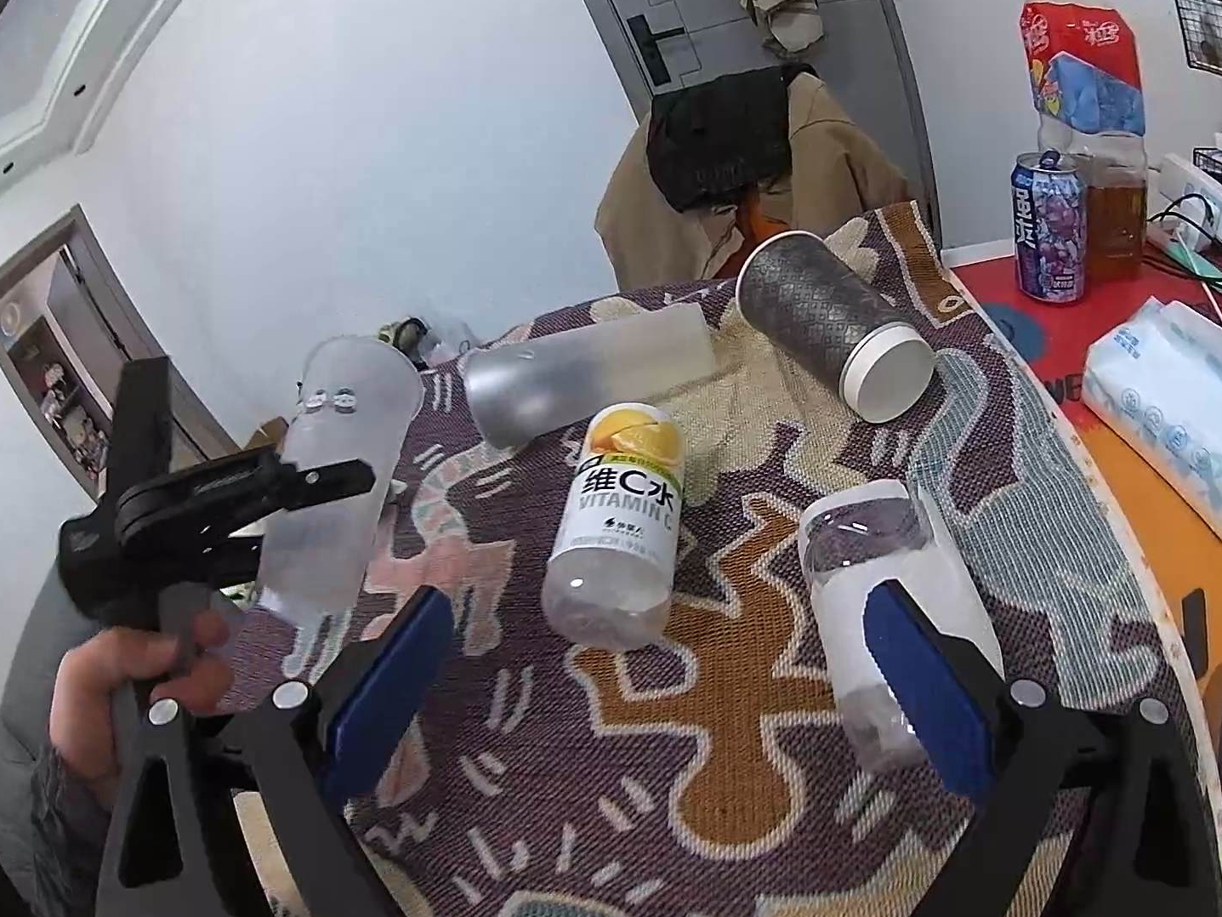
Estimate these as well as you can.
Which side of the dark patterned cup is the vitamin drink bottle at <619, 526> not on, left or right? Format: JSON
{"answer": "right"}
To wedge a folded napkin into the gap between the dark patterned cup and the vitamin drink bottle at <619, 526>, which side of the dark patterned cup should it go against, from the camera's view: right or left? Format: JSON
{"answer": "left"}
